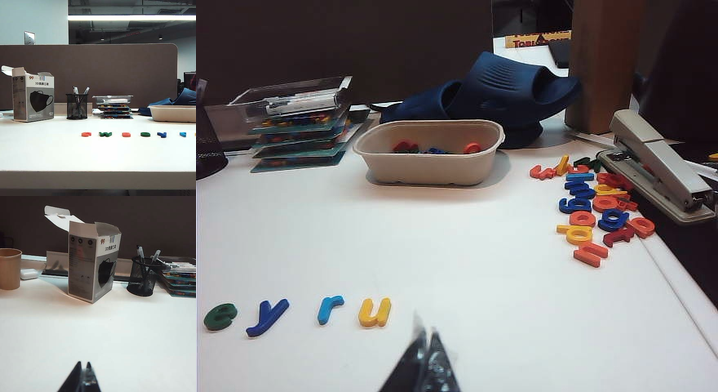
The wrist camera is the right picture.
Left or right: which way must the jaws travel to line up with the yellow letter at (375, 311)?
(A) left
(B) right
A
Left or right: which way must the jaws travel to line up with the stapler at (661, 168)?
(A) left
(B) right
B
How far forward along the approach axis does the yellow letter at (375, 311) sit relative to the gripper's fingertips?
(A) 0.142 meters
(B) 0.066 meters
A
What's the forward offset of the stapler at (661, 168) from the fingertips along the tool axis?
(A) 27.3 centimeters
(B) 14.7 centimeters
A
